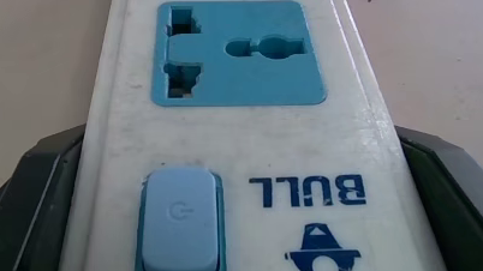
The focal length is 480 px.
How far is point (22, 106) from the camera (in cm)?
13.3
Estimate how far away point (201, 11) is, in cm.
10.9
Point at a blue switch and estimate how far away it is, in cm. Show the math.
Location: (180, 229)
Endpoints: (138, 229), (224, 229)
Size in pixels = 224 − 138 = 86 px
True size ≈ 1.3 cm
Depth = focal length × true size / size in pixels = 480 × 1.3 / 86 = 7.3 cm
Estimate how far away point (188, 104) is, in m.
0.09
